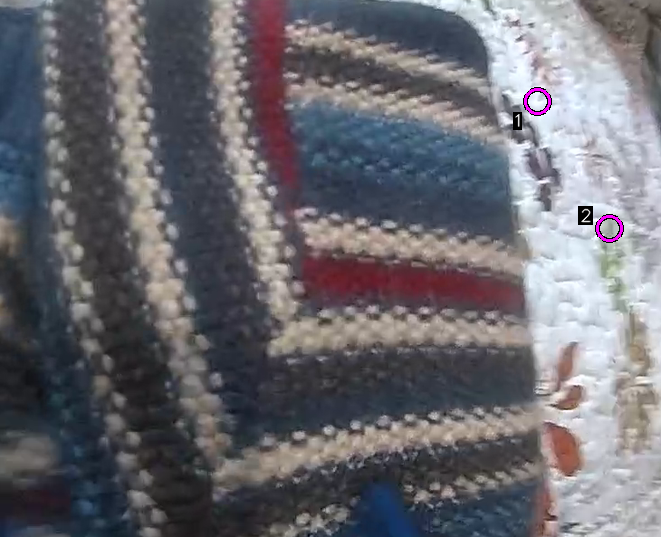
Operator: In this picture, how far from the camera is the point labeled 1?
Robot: 42.6 centimeters.
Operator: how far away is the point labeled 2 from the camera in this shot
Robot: 46.2 centimeters.
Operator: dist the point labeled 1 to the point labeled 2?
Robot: 13.1 centimeters.
